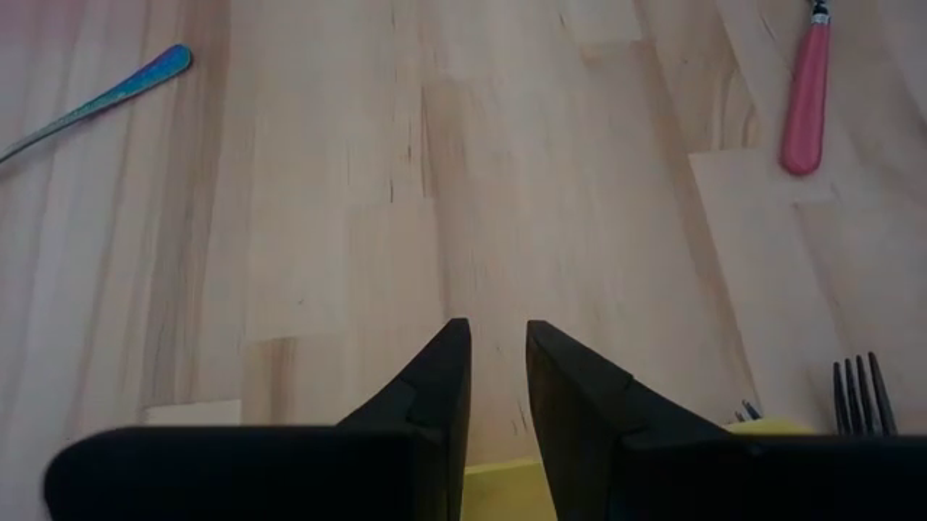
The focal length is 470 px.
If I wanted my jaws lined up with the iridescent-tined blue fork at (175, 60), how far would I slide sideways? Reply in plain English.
My estimate is 17.7 cm left.
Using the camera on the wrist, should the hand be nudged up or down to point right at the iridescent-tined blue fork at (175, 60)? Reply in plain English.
Camera frame says up.
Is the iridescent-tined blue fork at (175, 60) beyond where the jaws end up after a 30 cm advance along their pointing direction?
No.
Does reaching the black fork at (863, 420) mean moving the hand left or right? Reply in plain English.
Looks like right.
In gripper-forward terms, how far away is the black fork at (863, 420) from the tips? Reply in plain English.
Close to 7.3 cm.
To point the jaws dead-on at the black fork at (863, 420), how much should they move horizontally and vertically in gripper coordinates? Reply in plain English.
Move the gripper 16.5 cm right and 7.9 cm down.
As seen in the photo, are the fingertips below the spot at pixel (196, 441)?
No.
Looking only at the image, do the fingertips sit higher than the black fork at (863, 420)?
Yes.
